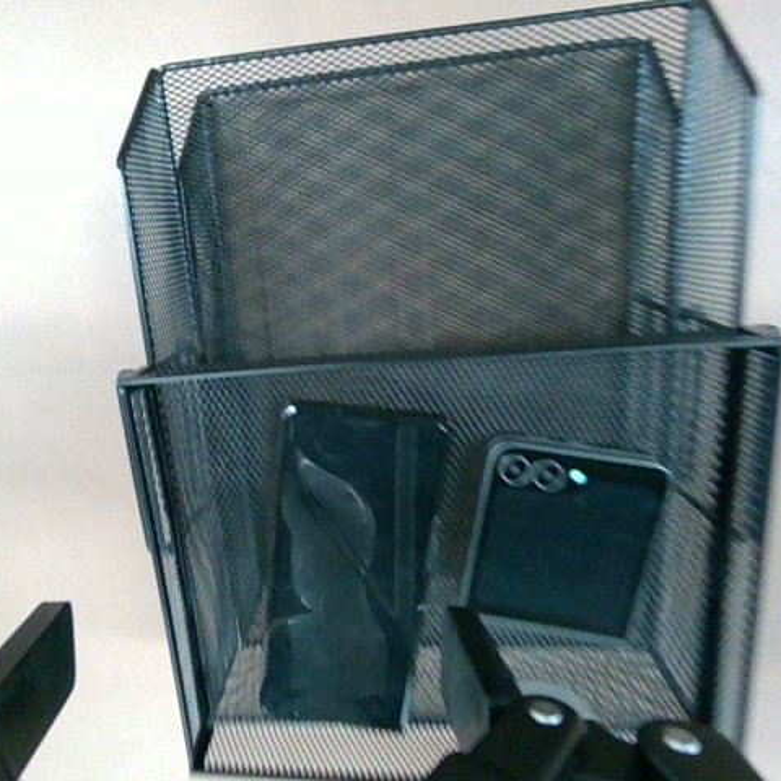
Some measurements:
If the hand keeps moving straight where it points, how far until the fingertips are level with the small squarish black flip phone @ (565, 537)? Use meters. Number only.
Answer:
0.09
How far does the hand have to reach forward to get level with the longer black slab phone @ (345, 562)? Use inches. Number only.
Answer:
4
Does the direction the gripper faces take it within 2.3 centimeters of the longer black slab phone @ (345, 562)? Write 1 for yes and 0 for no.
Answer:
0
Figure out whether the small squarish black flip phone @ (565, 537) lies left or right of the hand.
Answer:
right
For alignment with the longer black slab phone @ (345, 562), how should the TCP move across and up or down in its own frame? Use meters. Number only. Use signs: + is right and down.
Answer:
(0.03, 0.03)
